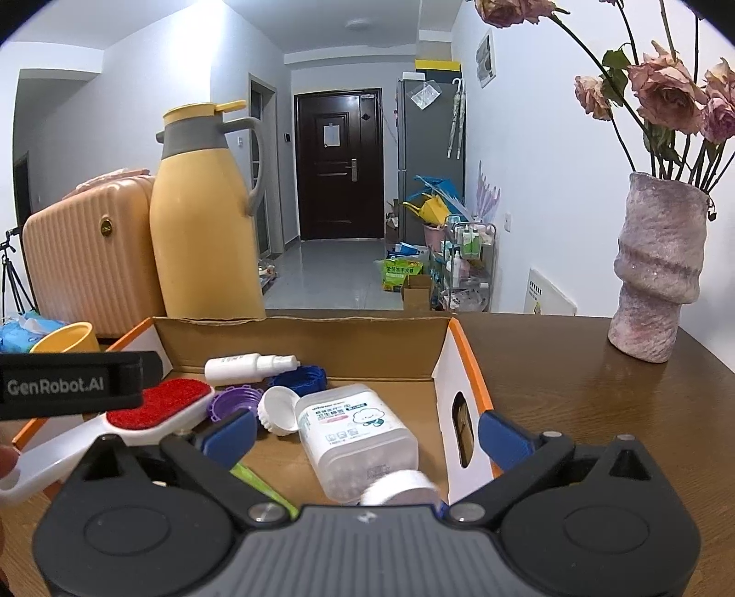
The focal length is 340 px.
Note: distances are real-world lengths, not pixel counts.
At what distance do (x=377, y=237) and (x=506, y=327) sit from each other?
4.162 m

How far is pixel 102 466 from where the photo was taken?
63 millimetres

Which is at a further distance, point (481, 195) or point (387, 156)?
point (387, 156)

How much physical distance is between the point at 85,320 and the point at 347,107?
436.8 centimetres

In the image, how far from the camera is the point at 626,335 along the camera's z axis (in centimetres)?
36.1

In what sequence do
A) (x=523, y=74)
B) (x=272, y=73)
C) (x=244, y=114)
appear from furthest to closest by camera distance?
(x=272, y=73) > (x=244, y=114) > (x=523, y=74)

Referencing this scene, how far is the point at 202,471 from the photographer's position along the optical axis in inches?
2.62

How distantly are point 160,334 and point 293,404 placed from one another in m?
0.192

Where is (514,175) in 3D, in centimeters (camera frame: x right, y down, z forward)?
(70.4, -75.3, 141.9)

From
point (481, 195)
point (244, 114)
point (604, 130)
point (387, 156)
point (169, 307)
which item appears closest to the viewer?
point (169, 307)

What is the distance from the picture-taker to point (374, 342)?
323 millimetres

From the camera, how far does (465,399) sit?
0.231 meters

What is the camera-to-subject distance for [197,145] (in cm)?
32.3

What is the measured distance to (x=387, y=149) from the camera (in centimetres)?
389.6

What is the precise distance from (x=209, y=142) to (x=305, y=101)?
14.497 ft

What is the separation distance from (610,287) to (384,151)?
3.869 meters

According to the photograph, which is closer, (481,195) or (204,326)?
(204,326)

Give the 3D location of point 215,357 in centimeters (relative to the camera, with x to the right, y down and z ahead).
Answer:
(-16.5, 2.7, 34.3)

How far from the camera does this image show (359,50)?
125.37 inches

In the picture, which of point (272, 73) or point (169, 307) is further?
point (272, 73)

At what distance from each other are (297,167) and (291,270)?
1674mm

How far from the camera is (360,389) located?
0.835ft

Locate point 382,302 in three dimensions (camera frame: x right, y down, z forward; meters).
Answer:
(0.108, -0.218, 2.572)
